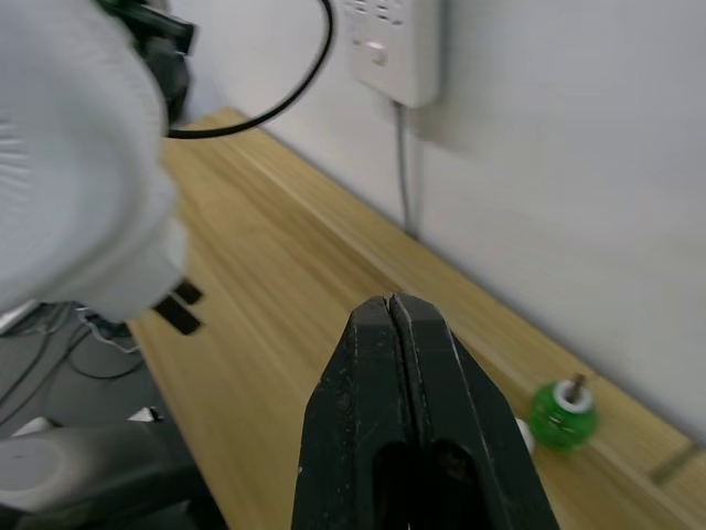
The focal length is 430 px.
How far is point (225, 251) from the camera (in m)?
0.514
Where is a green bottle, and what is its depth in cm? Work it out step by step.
Pixel: (563, 416)
Edges: (551, 383), (573, 449)
Apparent size = √((573 − 551)² + (449 − 383)²) = 70 px
Real size ≈ 4.7 cm
Distance = focal length × real size / apparent size = 430 × 4.7 / 70 = 28.9 cm
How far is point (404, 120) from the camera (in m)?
0.416
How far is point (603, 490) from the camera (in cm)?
29.9
